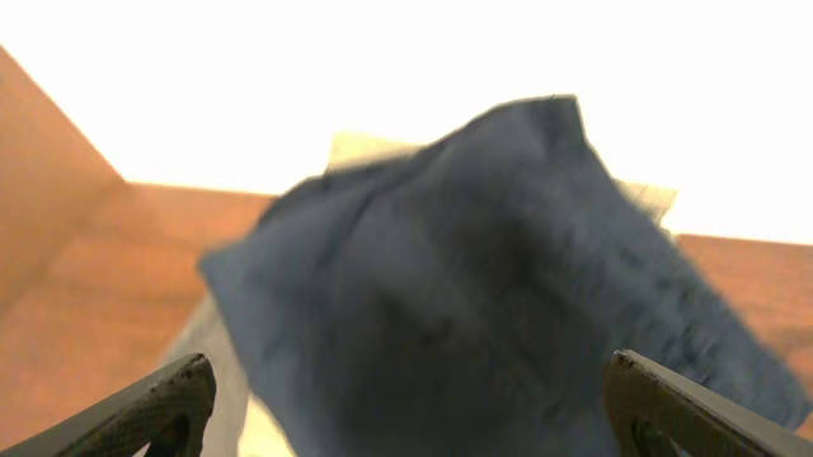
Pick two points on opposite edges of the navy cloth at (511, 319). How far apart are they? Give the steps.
True span ≈ 26.3 cm
Opposite edges: (273, 412), (679, 254)
Span in pixels = sqrt((679 - 273)^2 + (412 - 254)^2) = 436 px
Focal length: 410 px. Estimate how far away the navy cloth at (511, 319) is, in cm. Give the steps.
Distance = focal length * true span / span in pixels = 410 * 26.3 / 436 = 24.7 cm
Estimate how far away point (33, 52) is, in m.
0.32
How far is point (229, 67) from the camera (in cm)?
29.5
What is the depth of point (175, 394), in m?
0.08
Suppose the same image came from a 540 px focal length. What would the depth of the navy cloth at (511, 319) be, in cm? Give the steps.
Distance = focal length * true span / span in pixels = 540 * 26.3 / 436 = 32.6 cm
